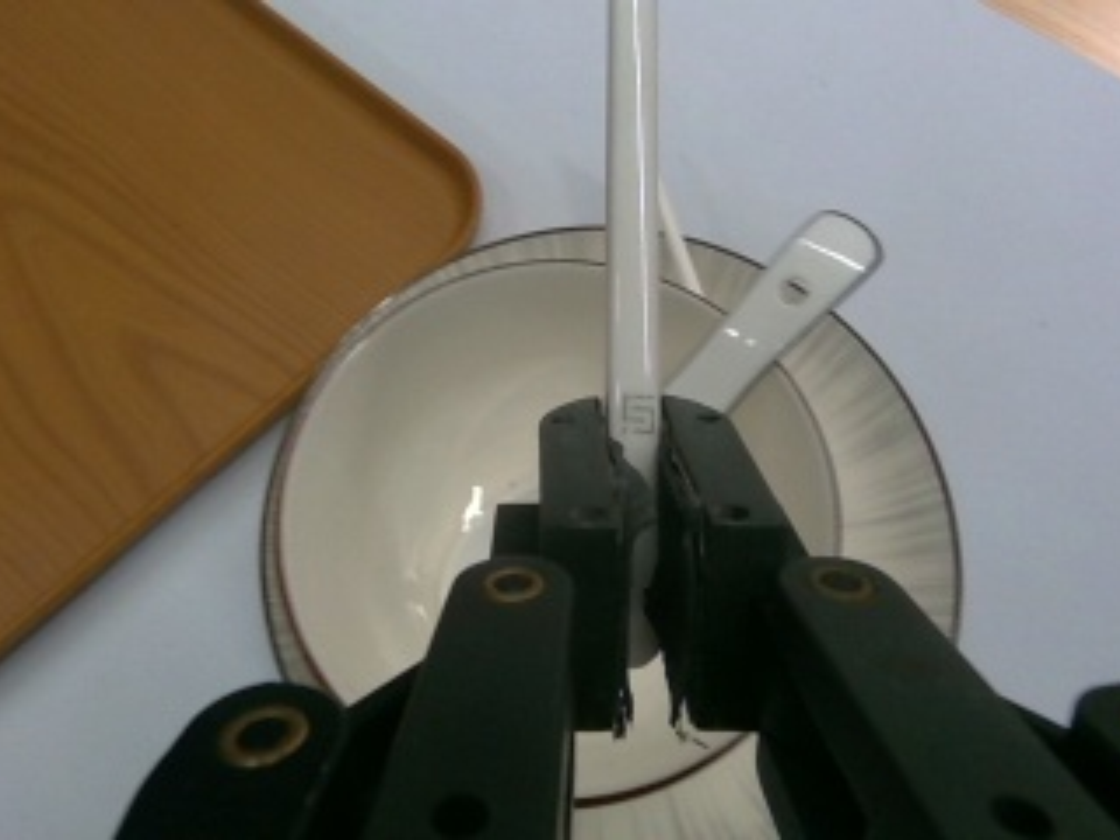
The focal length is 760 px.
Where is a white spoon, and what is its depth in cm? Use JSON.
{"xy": [820, 264], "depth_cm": 16.4}
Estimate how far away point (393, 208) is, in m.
0.27
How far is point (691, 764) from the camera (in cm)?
13.1
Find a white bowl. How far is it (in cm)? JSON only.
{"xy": [477, 351], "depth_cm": 19.7}
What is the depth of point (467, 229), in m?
0.26
